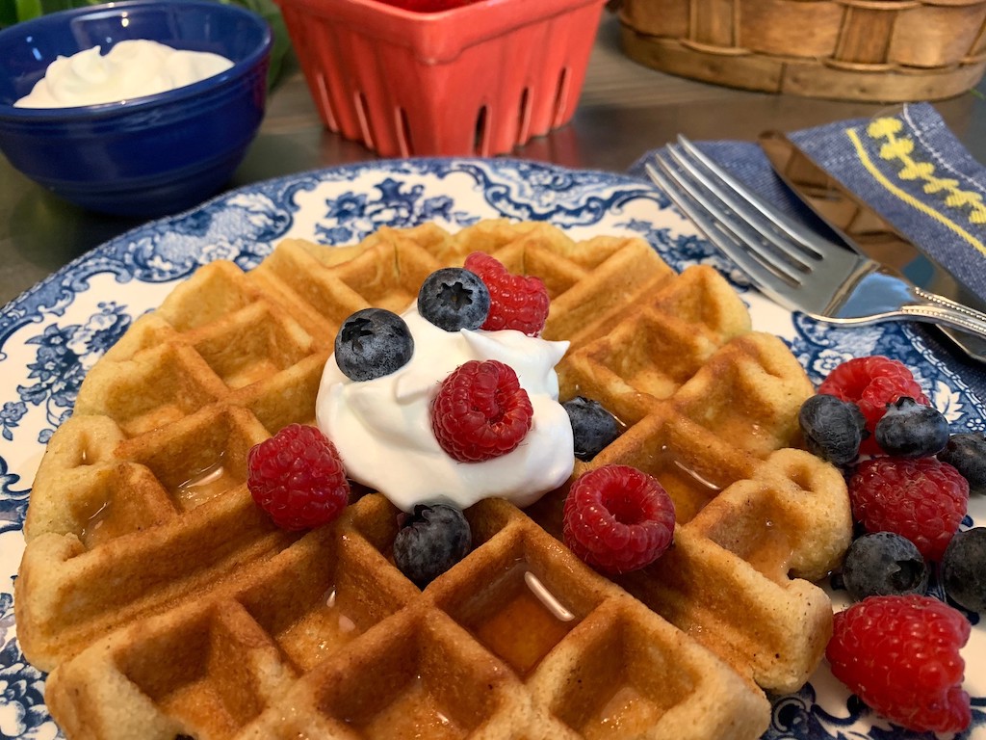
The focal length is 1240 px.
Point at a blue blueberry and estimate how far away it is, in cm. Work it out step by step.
Location: (431, 541)
Endpoints: (403, 573), (459, 510)
Size in pixels = √((459 − 403)² + (573 − 510)²) = 84 px
True size ≈ 1.5 cm
Distance = focal length × true size ÷ size in pixels = 1240 × 1.5 ÷ 84 = 22.1 cm
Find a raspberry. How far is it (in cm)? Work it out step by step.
Location: (904, 660)
Endpoints: (846, 609), (972, 721)
Size in pixels = √((972 − 846)² + (721 − 609)²) = 169 px
True size ≈ 2.7 cm
Distance = focal length × true size ÷ size in pixels = 1240 × 2.7 ÷ 169 = 19.8 cm
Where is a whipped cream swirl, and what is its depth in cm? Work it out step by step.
Location: (410, 441)
Endpoints: (318, 421), (568, 421)
Size in pixels = 568 − 318 = 250 px
True size ≈ 4.5 cm
Distance = focal length × true size ÷ size in pixels = 1240 × 4.5 ÷ 250 = 22.3 cm
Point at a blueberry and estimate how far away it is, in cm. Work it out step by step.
Location: (884, 567)
Endpoints: (843, 566), (928, 568)
Size in pixels = √((928 − 843)² + (568 − 566)²) = 85 px
True size ≈ 1.5 cm
Distance = focal length × true size ÷ size in pixels = 1240 × 1.5 ÷ 85 = 21.9 cm
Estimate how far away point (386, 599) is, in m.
0.21
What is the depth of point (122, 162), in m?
0.30
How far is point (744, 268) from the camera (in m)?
0.29
